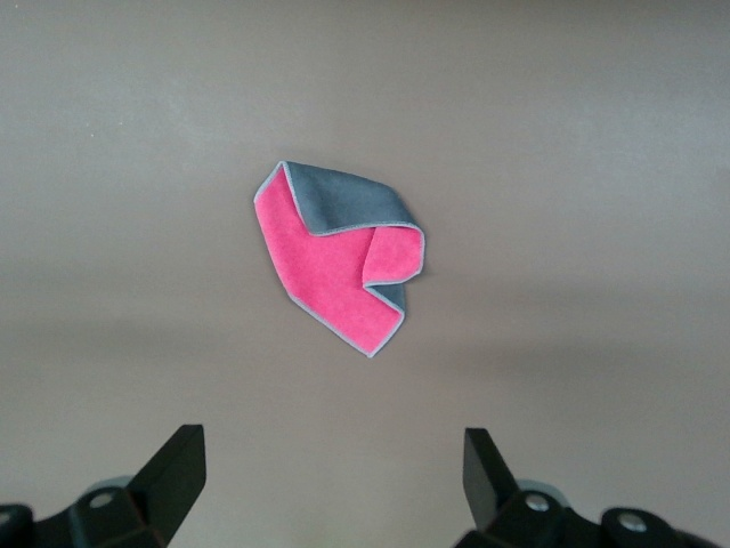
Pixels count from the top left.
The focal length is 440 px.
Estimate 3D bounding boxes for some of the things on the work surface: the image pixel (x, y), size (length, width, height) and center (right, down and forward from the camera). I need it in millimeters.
pink and gray cloth: [345, 248], [238, 186, 23], [-31, -31, 547] mm

